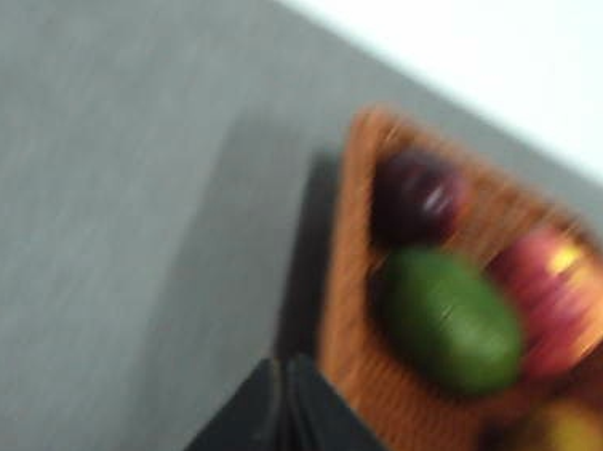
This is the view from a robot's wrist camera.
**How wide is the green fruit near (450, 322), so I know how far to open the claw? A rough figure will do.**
Looks like 56 millimeters.

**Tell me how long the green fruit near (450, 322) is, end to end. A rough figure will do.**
I'd guess 83 millimeters.

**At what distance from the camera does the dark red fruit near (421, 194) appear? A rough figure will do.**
Around 413 millimeters.

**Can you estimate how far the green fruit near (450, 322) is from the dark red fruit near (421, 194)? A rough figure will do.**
approx 95 millimeters

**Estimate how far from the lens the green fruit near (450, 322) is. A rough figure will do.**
341 millimeters, roughly.

